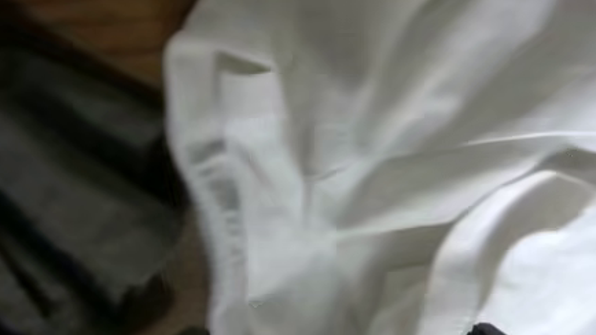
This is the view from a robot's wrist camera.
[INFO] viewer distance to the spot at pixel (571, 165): 6.0 inches
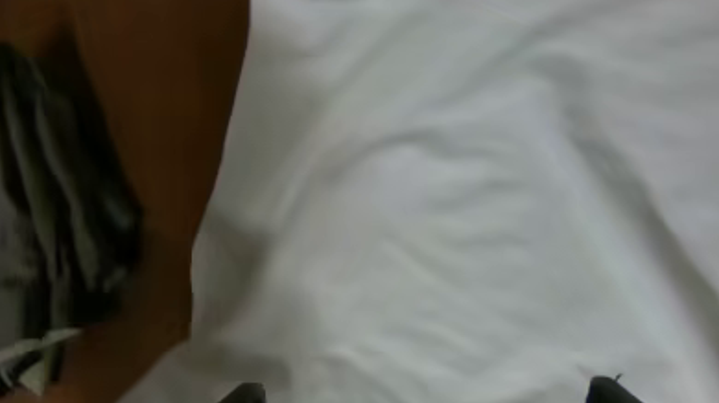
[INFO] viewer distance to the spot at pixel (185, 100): 20.3 inches
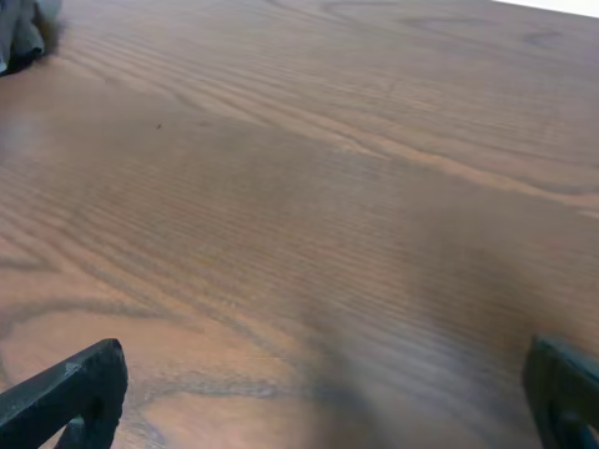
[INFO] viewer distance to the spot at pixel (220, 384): 8.3 inches
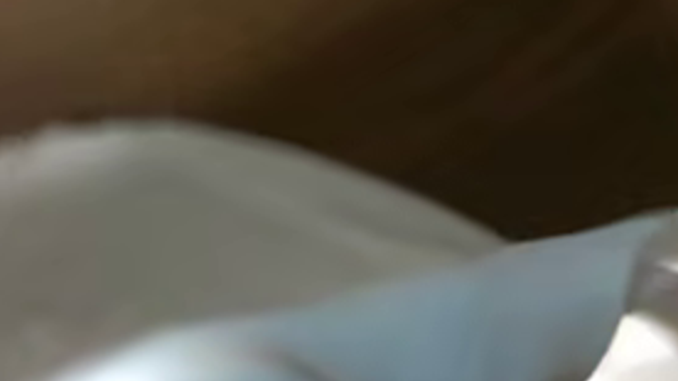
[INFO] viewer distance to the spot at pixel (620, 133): 14.7 inches
